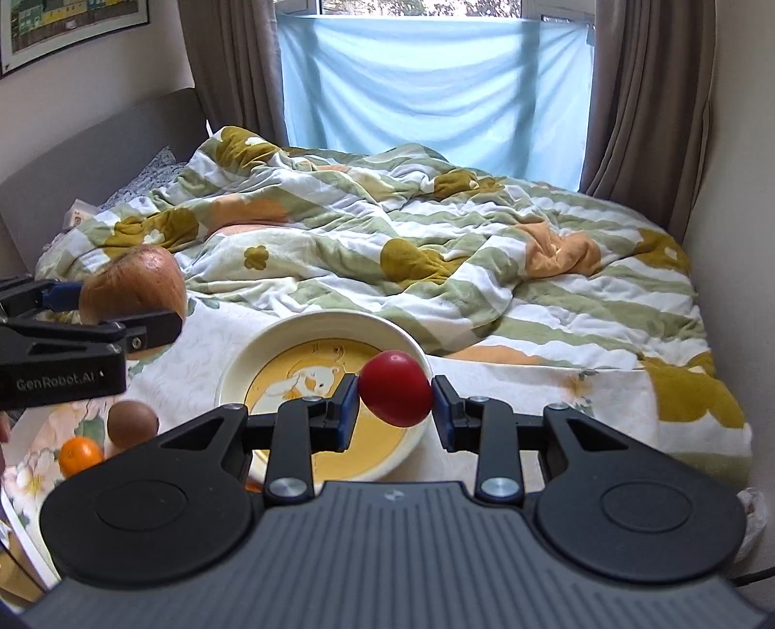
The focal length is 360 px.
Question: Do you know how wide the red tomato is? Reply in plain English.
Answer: The red tomato is roughly 3.1 centimetres across.

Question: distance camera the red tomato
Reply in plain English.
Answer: Looking through the camera, the red tomato is about 13.1 centimetres away.

